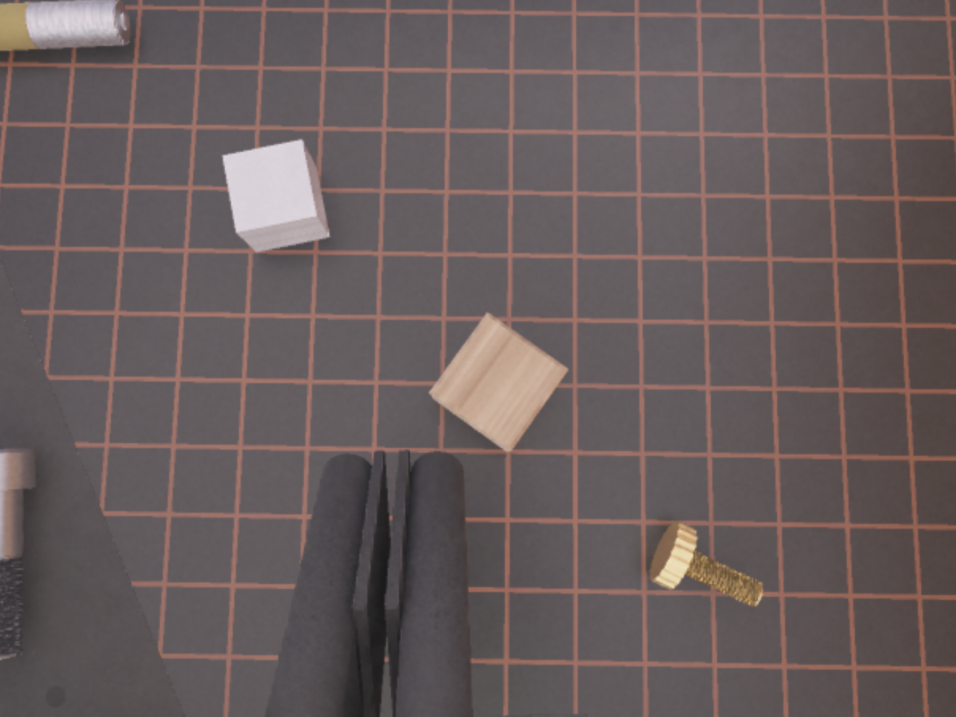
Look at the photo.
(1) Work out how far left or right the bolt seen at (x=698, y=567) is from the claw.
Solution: From here, 8.1 centimetres right.
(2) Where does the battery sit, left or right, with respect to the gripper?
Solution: left
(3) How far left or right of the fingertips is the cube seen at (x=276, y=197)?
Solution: I'd say 4.2 centimetres left.
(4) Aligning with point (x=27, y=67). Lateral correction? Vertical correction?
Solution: 13.1 centimetres left and 4.6 centimetres up.
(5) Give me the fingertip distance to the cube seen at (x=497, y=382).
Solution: Distance is 10.7 centimetres.
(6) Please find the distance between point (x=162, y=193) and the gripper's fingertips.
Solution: 18.3 centimetres, roughly.
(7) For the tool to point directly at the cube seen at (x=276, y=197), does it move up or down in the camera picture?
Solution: Head up to aim at the cube seen at (x=276, y=197).
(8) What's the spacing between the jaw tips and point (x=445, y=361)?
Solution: 13.5 centimetres in a straight line.
